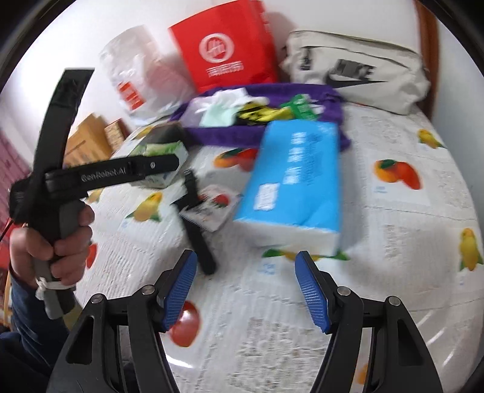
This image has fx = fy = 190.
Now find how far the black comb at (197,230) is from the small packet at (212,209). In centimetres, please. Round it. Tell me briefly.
Approximately 3 centimeters.
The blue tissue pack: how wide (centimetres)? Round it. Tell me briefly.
Close to 9 centimeters.
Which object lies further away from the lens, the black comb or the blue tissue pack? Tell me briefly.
Farther: the black comb
